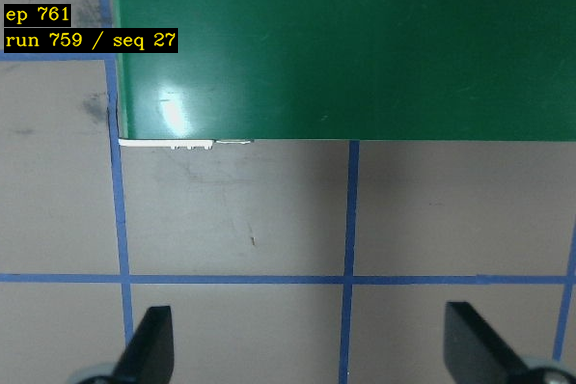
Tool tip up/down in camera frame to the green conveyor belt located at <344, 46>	Up.
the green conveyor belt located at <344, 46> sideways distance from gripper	Right by 49 millimetres.
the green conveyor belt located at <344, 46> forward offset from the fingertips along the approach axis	217 millimetres.
